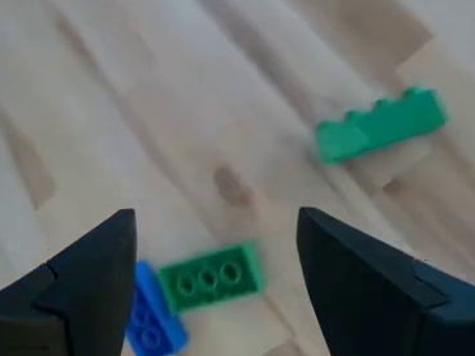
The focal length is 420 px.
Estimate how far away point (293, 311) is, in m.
0.271
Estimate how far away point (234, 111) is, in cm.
28.9
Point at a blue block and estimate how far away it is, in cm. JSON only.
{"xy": [155, 315], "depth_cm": 28.9}
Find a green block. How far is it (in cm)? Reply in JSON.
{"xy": [380, 125], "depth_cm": 22.6}
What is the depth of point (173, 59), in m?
0.309
